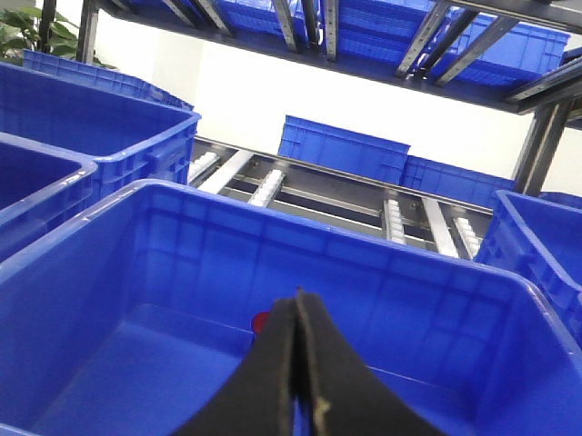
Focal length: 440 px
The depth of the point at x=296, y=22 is 135.9 cm.
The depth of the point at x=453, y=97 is 150.0 cm.
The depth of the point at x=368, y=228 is 100.7 cm.
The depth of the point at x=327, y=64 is 154.3 cm.
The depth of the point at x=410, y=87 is 151.9 cm.
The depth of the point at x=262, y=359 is 8.3 cm.
